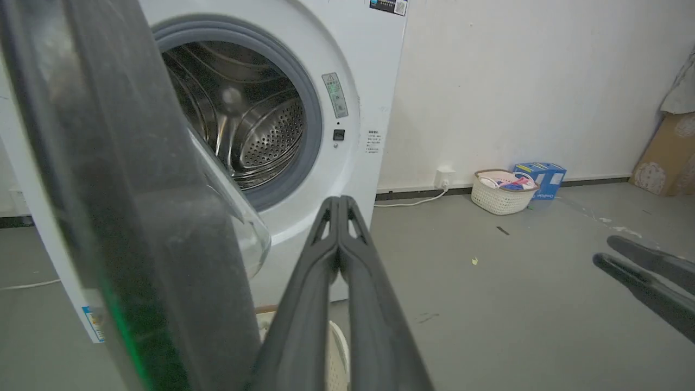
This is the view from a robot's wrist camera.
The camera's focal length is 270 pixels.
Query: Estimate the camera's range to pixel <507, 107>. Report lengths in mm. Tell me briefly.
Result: Looks like 1272 millimetres.
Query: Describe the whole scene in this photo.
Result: A front-loading washing machine stands open against a pale wall, with its empty-looking metal drum in view. Dark gripper fingers reach in from the bottom and right edges, and a large grey piece blurs across the left. On the grey floor further back are a small basket, a blue and white box and some brown cardboard.
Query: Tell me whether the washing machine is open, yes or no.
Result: Yes, it's open.
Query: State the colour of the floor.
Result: The floor is grey.
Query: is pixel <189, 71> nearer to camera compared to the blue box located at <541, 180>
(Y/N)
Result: Y.
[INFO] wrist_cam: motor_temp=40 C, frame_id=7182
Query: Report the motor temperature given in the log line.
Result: The motor temperature is 40 C.
